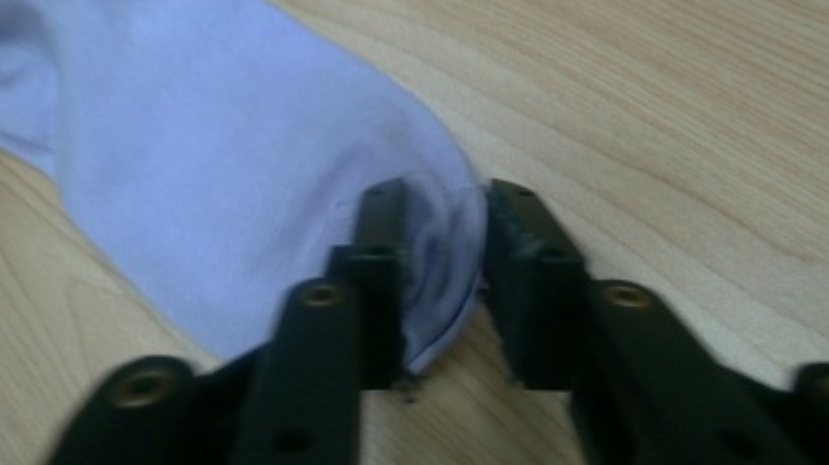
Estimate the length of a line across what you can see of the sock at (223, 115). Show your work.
Physical size ≈ 8.1 cm
Edges: (111, 256), (297, 23)
Apparent size = √((297 - 111)² + (256 - 23)²) = 298 px
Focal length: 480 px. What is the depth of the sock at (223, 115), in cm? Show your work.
Depth = focal length · physical size / apparent size = 480 · 8.1 / 298 = 13.0 cm
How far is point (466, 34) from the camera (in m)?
0.153
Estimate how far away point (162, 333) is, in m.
0.117
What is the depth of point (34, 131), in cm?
14.1
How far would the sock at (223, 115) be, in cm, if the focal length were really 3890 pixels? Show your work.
Depth = focal length · physical size / apparent size = 3890 · 8.1 / 298 = 105.7 cm
